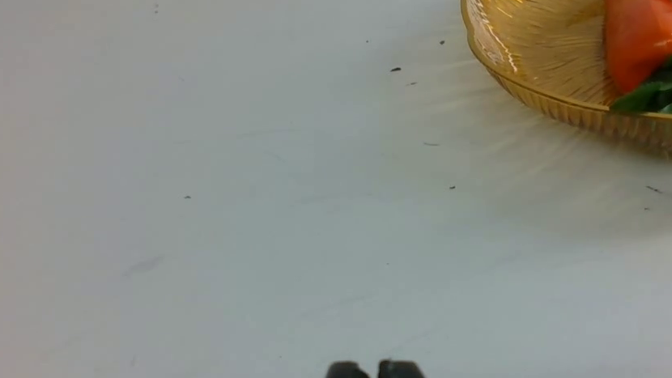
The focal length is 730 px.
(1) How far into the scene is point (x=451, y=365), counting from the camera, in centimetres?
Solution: 26.4
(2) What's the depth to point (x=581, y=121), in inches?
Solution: 13.1
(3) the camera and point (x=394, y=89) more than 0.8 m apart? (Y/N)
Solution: N
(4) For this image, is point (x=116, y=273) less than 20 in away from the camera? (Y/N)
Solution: Y
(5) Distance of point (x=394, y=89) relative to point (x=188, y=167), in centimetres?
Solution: 12.4
